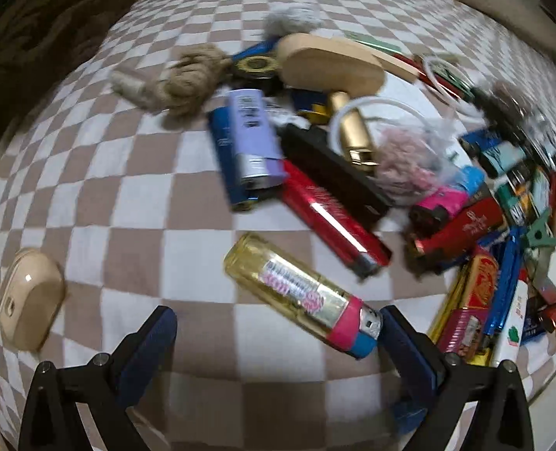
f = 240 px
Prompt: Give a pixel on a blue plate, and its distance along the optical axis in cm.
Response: not in this picture

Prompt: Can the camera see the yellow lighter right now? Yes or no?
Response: yes

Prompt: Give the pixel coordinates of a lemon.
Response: not visible

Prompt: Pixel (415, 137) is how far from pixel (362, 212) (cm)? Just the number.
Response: 5.8

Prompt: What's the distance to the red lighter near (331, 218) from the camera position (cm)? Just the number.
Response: 11.4

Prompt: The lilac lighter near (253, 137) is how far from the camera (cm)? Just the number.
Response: 12.1

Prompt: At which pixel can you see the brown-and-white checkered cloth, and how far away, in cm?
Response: (141, 191), 12.8 cm

